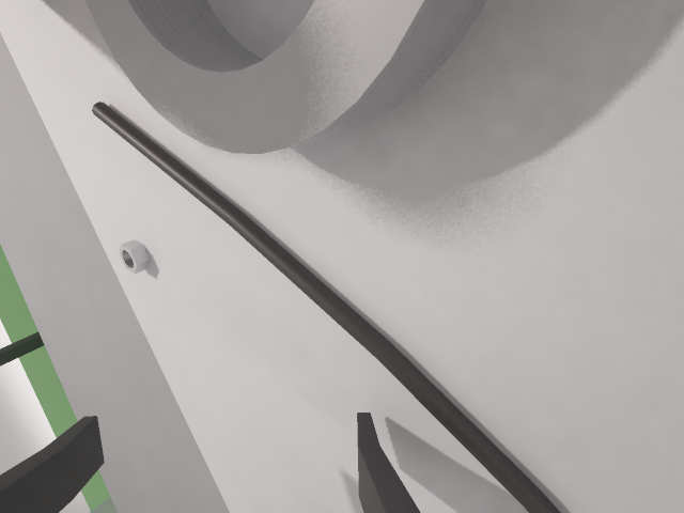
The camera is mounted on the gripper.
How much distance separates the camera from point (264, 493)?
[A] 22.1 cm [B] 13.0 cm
A

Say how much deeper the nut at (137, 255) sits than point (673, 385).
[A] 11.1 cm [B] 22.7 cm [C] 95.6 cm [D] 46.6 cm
A

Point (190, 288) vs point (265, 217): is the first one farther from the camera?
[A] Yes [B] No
A

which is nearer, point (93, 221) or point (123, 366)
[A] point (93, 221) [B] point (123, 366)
A

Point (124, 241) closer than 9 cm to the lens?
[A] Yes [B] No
B

